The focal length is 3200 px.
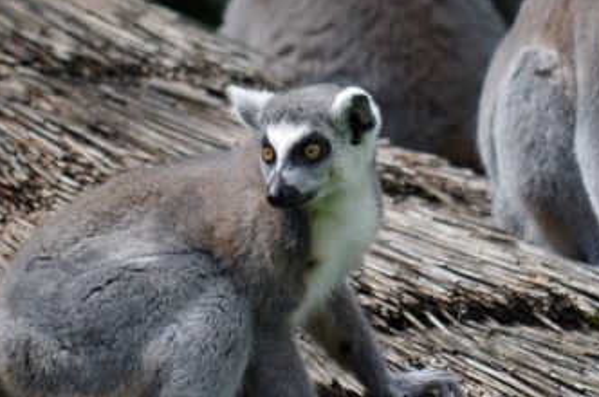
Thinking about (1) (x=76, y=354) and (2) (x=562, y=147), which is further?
(2) (x=562, y=147)

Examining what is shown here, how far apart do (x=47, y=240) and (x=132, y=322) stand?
52 cm

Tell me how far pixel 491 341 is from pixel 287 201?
1.73 meters

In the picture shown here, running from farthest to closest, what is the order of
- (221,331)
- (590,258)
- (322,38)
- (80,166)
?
1. (322,38)
2. (590,258)
3. (80,166)
4. (221,331)

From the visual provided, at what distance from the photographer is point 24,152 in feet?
33.2

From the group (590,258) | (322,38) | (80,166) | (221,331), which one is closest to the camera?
(221,331)

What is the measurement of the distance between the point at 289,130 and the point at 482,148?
5238 millimetres

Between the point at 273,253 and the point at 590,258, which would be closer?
the point at 273,253

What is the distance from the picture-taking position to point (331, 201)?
26.2 ft

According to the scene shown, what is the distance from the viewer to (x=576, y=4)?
12090mm

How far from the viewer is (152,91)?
11495 mm

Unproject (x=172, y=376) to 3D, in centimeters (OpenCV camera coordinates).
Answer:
(-29, 41, 741)

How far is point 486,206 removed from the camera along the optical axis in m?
12.4

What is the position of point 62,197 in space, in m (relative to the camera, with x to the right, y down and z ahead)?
(-0.72, 0.00, 9.75)

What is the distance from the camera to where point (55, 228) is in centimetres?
810

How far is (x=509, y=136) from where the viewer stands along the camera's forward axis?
485 inches

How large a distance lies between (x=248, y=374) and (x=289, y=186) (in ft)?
1.63

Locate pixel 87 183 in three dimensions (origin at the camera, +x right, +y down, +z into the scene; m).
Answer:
(-0.65, -0.05, 9.89)

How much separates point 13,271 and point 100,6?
476cm

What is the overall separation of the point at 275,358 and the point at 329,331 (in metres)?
0.60

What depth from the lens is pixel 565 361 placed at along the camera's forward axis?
9073mm

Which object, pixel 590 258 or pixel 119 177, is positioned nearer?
pixel 119 177

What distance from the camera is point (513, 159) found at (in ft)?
40.1
